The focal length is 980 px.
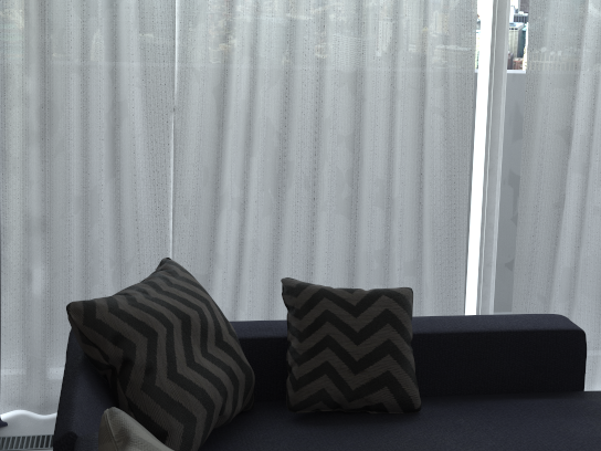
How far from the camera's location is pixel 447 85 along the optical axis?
11.7ft

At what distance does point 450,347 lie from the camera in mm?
3104

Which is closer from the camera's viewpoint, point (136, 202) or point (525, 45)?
point (136, 202)

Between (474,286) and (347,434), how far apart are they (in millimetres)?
1333

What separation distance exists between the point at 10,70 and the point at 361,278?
1.48 m

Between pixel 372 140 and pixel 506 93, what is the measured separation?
2.00ft

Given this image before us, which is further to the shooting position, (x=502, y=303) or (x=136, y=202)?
(x=502, y=303)

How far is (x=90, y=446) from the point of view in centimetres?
199

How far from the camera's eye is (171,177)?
348cm

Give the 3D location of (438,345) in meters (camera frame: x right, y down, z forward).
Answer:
(0.43, 0.37, 3.09)

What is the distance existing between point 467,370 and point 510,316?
0.84 feet

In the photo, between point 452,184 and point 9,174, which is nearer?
point 9,174

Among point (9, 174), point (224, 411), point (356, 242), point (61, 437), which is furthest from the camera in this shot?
point (356, 242)

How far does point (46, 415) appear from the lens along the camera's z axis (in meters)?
3.59

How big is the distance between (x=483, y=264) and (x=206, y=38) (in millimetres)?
1395

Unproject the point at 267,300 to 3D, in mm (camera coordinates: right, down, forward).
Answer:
(-120, 271, 3627)

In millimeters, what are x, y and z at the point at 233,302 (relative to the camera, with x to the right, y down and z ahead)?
(-245, 279, 3616)

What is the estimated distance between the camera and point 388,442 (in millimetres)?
2684

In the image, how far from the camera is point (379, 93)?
3.58 meters

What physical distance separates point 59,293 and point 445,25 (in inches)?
66.8

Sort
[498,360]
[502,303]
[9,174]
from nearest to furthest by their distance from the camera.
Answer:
[498,360] < [9,174] < [502,303]

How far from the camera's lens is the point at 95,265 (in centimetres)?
352

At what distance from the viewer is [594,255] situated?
3.81 m
